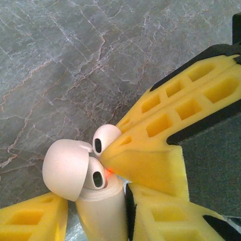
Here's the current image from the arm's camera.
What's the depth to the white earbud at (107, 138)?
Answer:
86 millimetres.
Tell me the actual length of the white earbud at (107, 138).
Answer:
14 millimetres.
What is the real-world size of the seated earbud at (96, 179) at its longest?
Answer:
11 millimetres.
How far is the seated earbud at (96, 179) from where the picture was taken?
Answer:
79 millimetres.
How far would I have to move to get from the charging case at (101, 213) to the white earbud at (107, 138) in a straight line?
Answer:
30 millimetres.
